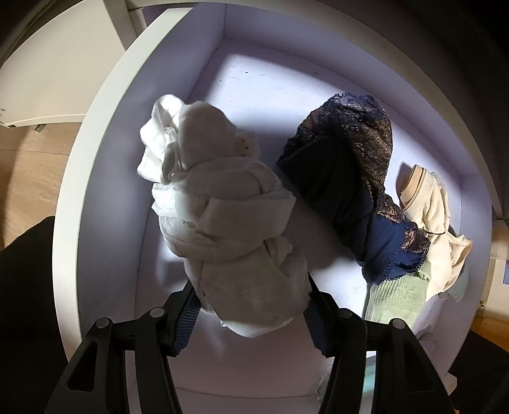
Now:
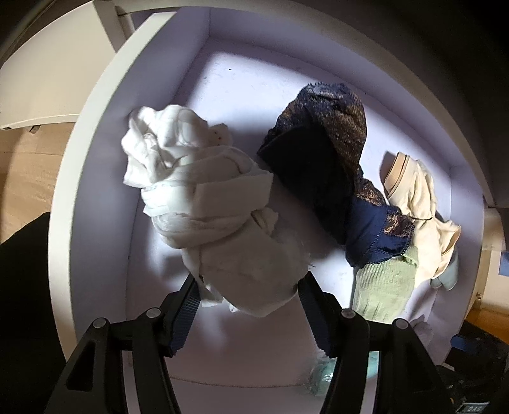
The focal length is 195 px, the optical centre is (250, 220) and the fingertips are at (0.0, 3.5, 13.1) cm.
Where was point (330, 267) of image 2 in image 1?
[344, 281]
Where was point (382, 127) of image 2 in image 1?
[398, 137]
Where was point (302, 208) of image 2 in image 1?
[321, 223]
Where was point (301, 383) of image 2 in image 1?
[310, 394]
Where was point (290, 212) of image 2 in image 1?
[307, 227]
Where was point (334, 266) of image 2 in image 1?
[349, 280]
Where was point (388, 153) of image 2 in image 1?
[405, 165]
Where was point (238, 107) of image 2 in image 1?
[256, 113]
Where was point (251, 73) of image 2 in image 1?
[267, 77]
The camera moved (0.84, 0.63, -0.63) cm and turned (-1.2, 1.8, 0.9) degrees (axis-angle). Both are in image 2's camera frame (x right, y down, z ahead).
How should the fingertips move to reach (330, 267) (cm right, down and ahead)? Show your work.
In image 1: (344, 281)
Lens distortion: too large to triangulate
Estimated depth ~ 16.2 cm
Right of the camera ~ 7.2 cm
Down from the camera ~ 4.3 cm
Offset = (right, down, depth) - fingertips = (7.2, 4.3, 16.2) - (0.0, 3.5, 13.1) = (7.2, 0.8, 3.1) cm
If I closed now, would that point be between the fingertips? no
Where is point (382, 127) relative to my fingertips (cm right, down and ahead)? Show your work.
In image 1: (398, 137)
Lens distortion: too large to triangulate
Estimated depth ~ 16.5 cm
Right of the camera ~ 15.0 cm
Down from the camera ~ -10.5 cm
Offset = (right, down, depth) - fingertips = (15.0, -10.5, 16.5) - (0.0, 3.5, 13.1) = (15.0, -14.0, 3.4) cm
If I closed now, would that point be between the fingertips? no
